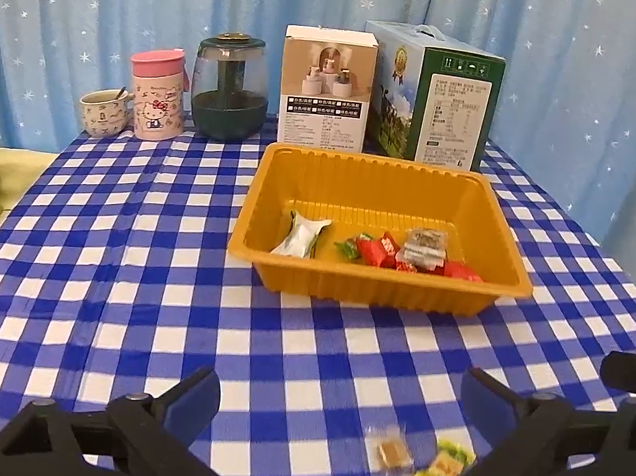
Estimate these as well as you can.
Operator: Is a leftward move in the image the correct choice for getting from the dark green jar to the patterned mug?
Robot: Yes.
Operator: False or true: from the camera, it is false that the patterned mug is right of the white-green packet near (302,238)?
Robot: True.
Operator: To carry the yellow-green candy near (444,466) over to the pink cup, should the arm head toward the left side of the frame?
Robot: Yes.
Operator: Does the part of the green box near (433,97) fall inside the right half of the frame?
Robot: Yes.
